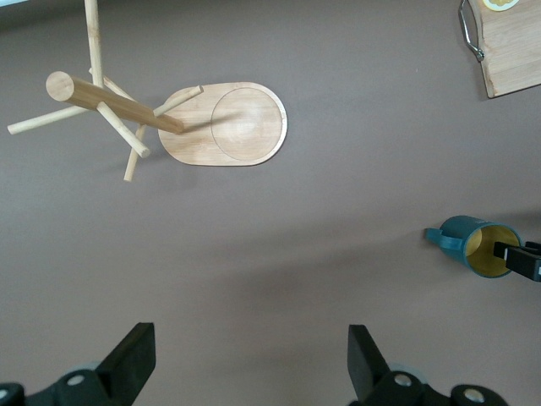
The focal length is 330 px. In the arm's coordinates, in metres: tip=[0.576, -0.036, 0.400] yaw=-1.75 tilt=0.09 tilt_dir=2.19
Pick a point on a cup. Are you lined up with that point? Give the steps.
Cup: pixel (467, 237)
Spot straight below the gripper: (281, 207)
Offset right in the image: about 0.265 m
Offset up in the image: about -0.031 m
Image right, in the arm's axes = (cos(yaw), sin(yaw)) = (cos(-1.75), sin(-1.75)) = (-0.178, -0.984)
Image up, in the arm's axes = (-sin(yaw), cos(yaw)) = (0.984, -0.178)
Move = offset right * image right + offset up * image up = 0.265 * (-0.178, -0.984) + (-0.031) * (0.984, -0.178) = (-0.078, -0.255) m
New position = tip + move = (0.576, -0.036) + (-0.078, -0.255) = (0.498, -0.291) m
Length of the move = sqrt((-0.078)^2 + (-0.255)^2) = 0.267 m
Lined up (within 0.02 m)? 0.267 >= 0.02, so no
